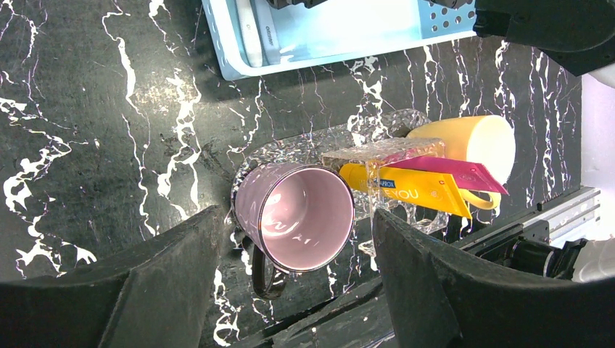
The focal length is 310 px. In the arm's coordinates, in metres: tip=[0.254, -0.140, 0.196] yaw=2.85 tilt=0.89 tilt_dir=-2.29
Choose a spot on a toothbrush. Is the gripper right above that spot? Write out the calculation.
Toothbrush: pixel (250, 36)
Going straight down, the gripper lands at: (216, 180)
Error right in the picture ≈ 0.033 m
Error up in the picture ≈ 0.139 m
Picture right, in the arm's axes = (cos(yaw), sin(yaw)) = (cos(2.85), sin(2.85)) = (-0.958, 0.287)
Picture up, in the arm's axes = (-sin(yaw), cos(yaw)) = (-0.287, -0.958)
Move = error right × picture right + error up × picture up = 0.033 × (-0.958, 0.287) + 0.139 × (-0.287, -0.958) = (-0.072, -0.124) m
Target = tip + move = (0.254, -0.140) + (-0.072, -0.124) = (0.182, -0.264) m
Length of the move = √((-0.072)² + (-0.124)²) = 0.143 m
Lined up (within 0.02 m)? 0.143 ≥ 0.02, so no
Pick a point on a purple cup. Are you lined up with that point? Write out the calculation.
Purple cup: pixel (293, 199)
Going straight down, the gripper lands at: (216, 180)
Error right in the picture ≈ 0.075 m
Error up in the picture ≈ -0.021 m
Picture right, in the arm's axes = (cos(yaw), sin(yaw)) = (cos(2.85), sin(2.85)) = (-0.958, 0.287)
Picture up, in the arm's axes = (-sin(yaw), cos(yaw)) = (-0.287, -0.958)
Move = error right × picture right + error up × picture up = 0.075 × (-0.958, 0.287) + (-0.021) × (-0.287, -0.958) = (-0.066, 0.042) m
Target = tip + move = (0.254, -0.140) + (-0.066, 0.042) = (0.188, -0.098) m
Length of the move = √((-0.066)² + 0.042²) = 0.078 m
Lined up (within 0.02 m)? 0.078 ≥ 0.02, so no
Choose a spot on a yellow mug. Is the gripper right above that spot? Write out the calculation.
Yellow mug: pixel (477, 137)
Going straight down, the gripper lands at: (216, 180)
Error right in the picture ≈ 0.236 m
Error up in the picture ≈ 0.043 m
Picture right, in the arm's axes = (cos(yaw), sin(yaw)) = (cos(2.85), sin(2.85)) = (-0.958, 0.287)
Picture up, in the arm's axes = (-sin(yaw), cos(yaw)) = (-0.287, -0.958)
Move = error right × picture right + error up × picture up = 0.236 × (-0.958, 0.287) + 0.043 × (-0.287, -0.958) = (-0.238, 0.027) m
Target = tip + move = (0.254, -0.140) + (-0.238, 0.027) = (0.016, -0.113) m
Length of the move = √((-0.238)² + 0.027²) = 0.240 m
Lined up (within 0.02 m)? 0.240 ≥ 0.02, so no
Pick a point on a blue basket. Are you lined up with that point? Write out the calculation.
Blue basket: pixel (415, 25)
Going straight down, the gripper lands at: (216, 180)
Error right in the picture ≈ 0.250 m
Error up in the picture ≈ 0.188 m
Picture right, in the arm's axes = (cos(yaw), sin(yaw)) = (cos(2.85), sin(2.85)) = (-0.958, 0.287)
Picture up, in the arm's axes = (-sin(yaw), cos(yaw)) = (-0.287, -0.958)
Move = error right × picture right + error up × picture up = 0.250 × (-0.958, 0.287) + 0.188 × (-0.287, -0.958) = (-0.293, -0.108) m
Target = tip + move = (0.254, -0.140) + (-0.293, -0.108) = (-0.039, -0.248) m
Length of the move = √((-0.293)² + (-0.108)²) = 0.312 m
Lined up (within 0.02 m)? 0.312 ≥ 0.02, so no
